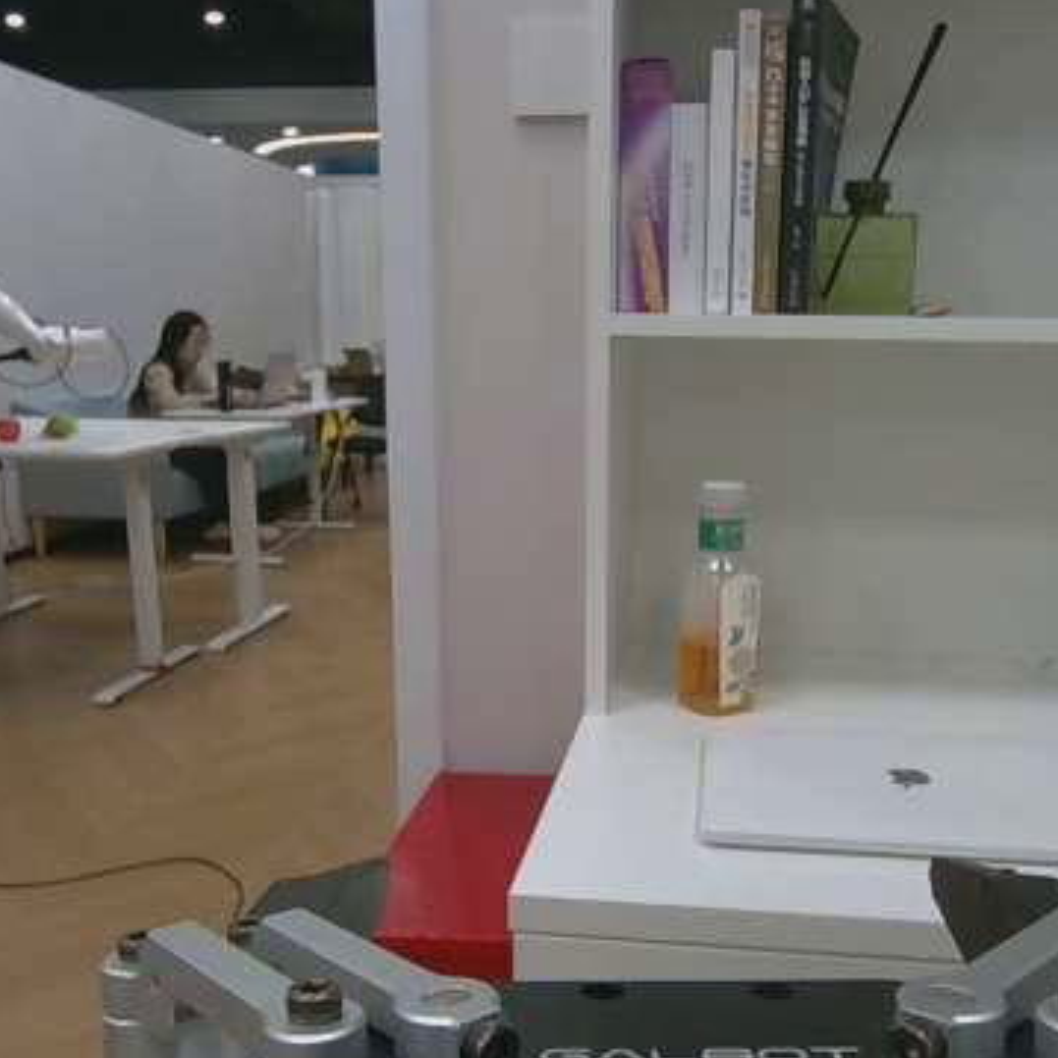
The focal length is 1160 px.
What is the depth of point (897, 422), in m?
1.165
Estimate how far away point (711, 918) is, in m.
0.697
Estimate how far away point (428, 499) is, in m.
1.247
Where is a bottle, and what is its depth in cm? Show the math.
Pixel: (720, 590)
Endpoints: (684, 596), (758, 600)
Apparent span = sqrt((758 - 684)^2 + (600 - 596)^2) = 74 px
Real span: about 6.4 cm
Distance = focal length * real span / apparent span = 1160 * 6.4 / 74 = 100.3 cm
